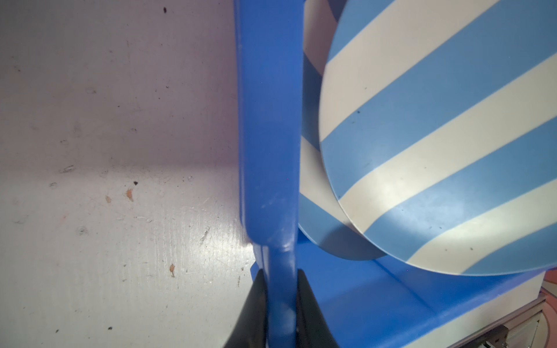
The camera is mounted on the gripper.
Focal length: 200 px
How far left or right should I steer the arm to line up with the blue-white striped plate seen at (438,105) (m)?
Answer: 0.08 m to the right, roughly.
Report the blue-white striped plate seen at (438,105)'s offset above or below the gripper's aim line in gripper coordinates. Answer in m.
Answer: Move the gripper 0.07 m up.
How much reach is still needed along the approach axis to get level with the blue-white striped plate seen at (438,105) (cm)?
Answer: Approx. 4 cm.
